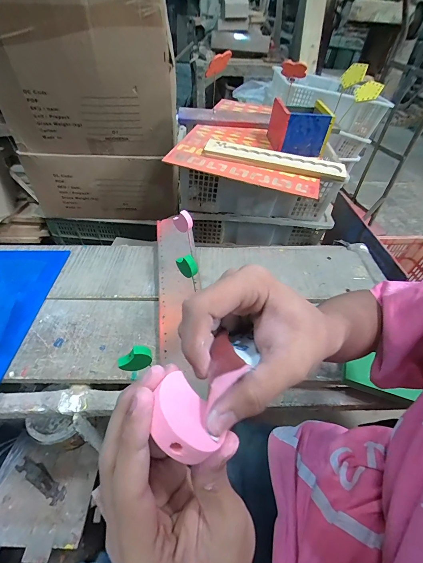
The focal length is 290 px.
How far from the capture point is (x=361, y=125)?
1371 millimetres

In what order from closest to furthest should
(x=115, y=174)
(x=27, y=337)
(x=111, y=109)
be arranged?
1. (x=27, y=337)
2. (x=111, y=109)
3. (x=115, y=174)

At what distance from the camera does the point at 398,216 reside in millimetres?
2125

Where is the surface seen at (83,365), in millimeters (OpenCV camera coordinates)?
(-223, 146, 501)

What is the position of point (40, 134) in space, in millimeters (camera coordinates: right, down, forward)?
(-629, -539, 1058)

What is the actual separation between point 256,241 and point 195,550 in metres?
0.88

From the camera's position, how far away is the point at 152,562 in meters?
0.13

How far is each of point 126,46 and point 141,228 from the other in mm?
676

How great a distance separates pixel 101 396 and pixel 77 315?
17.8cm

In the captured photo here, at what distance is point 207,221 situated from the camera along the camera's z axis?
89.8 centimetres

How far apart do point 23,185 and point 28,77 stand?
26.32 inches

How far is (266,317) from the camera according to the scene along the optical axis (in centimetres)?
17.3

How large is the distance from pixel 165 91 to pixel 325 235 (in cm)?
72.9

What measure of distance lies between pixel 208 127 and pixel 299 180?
38.3 cm

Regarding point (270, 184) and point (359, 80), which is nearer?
point (270, 184)

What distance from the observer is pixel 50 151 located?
3.639 feet

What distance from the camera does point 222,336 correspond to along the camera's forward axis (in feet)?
0.62

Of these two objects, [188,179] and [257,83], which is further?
[257,83]

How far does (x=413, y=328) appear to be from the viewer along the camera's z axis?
29.3 cm

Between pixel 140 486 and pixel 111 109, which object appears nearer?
pixel 140 486

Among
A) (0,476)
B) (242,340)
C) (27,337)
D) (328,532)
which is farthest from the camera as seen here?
(0,476)

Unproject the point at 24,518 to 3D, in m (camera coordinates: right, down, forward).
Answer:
(-0.397, 0.502, 0.611)

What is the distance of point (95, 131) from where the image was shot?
41.32 inches
